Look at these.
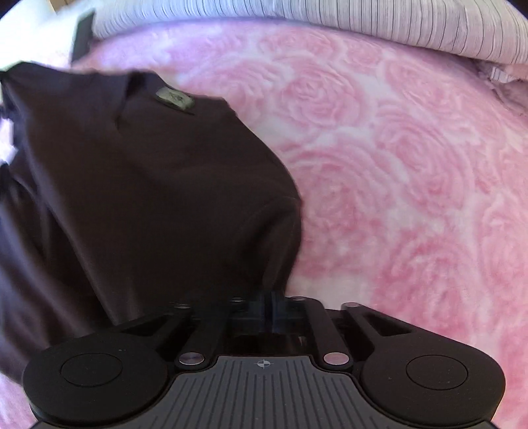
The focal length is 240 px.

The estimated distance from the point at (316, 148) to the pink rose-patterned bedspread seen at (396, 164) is 8 centimeters.
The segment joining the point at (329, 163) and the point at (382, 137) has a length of 7 centimeters.
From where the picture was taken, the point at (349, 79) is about 24 centimeters away.
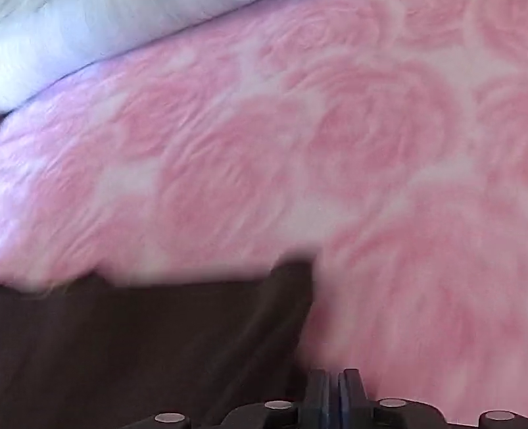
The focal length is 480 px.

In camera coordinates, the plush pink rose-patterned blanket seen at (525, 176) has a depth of 21 centimeters.
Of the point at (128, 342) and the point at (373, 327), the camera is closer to the point at (373, 327).
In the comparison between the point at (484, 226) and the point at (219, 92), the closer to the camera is the point at (484, 226).
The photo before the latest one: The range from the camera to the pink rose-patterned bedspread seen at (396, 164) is 20 centimeters.
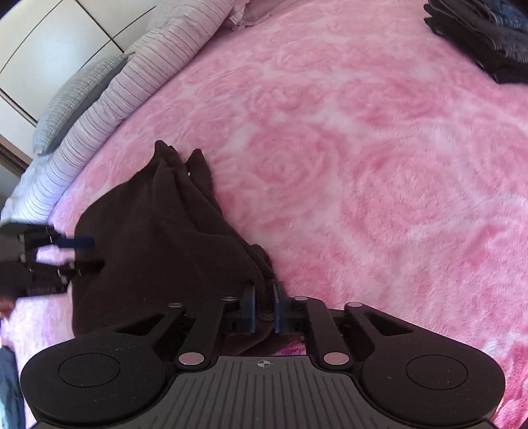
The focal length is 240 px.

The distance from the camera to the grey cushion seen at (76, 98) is 45 centimeters.
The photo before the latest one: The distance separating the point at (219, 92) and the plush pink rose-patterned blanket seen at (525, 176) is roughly 24 centimeters.
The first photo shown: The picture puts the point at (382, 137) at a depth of 21 centimeters.
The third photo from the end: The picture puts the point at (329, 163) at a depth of 20 centimeters.
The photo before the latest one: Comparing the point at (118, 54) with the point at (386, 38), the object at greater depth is the point at (118, 54).
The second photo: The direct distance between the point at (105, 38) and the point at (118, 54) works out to 3 centimeters.
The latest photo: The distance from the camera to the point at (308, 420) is 4 centimeters.
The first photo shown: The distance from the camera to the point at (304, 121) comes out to 22 centimeters.
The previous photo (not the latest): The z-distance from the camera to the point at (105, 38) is 49 centimeters.
